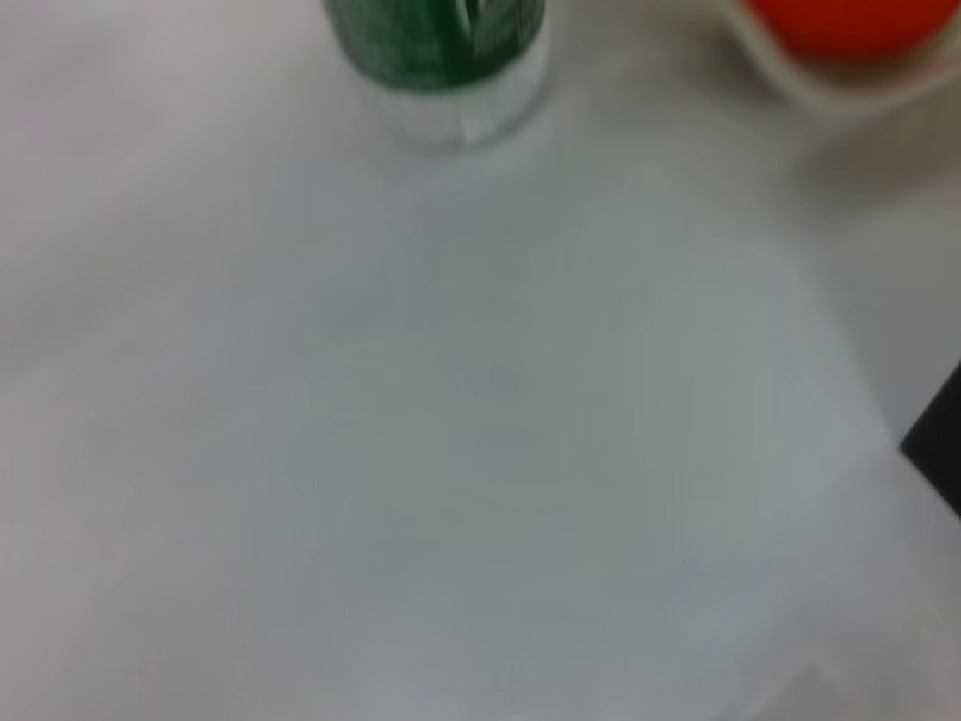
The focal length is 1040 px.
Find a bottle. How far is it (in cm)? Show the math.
Pixel: (453, 67)
Opposite edges: (360, 73), (546, 73)
Size in the image = 546 - 360 = 186 px
True size ≈ 5.2 cm
Depth = focal length × true size / size in the image = 1040 × 5.2 / 186 = 29.1 cm
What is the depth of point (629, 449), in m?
0.264
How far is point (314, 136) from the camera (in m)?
0.304
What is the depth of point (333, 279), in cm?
28.7
